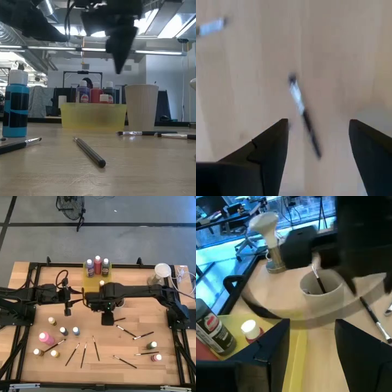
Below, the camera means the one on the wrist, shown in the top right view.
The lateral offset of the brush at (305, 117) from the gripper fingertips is 0.4 inches left.
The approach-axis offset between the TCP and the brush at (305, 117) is 4.8 inches.
